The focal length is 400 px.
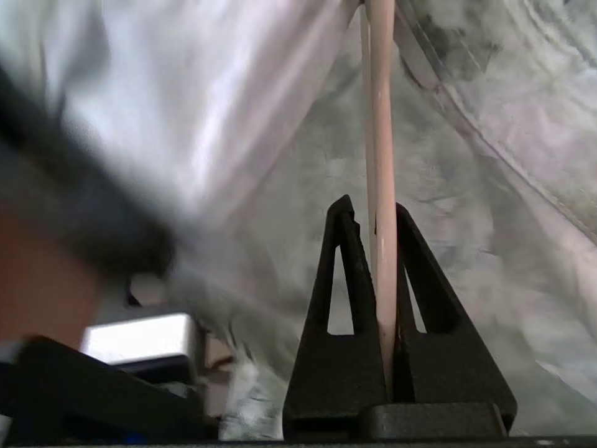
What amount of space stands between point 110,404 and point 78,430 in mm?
28

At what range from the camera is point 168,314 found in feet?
1.730

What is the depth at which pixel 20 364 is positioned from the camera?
26.9 cm

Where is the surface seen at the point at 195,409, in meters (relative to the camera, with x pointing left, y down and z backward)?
(0.114, 0.206, -0.455)

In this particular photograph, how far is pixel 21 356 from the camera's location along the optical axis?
0.271 metres

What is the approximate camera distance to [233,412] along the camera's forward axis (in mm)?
409

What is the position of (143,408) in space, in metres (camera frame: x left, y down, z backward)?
(0.136, 0.163, -0.365)

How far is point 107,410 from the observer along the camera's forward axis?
1.072 ft

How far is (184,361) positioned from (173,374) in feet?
0.067

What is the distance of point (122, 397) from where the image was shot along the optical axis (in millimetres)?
342

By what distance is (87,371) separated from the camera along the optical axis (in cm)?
31.0

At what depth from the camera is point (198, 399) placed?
0.471 meters

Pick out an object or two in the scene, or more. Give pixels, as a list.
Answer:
- hanger [382, 124]
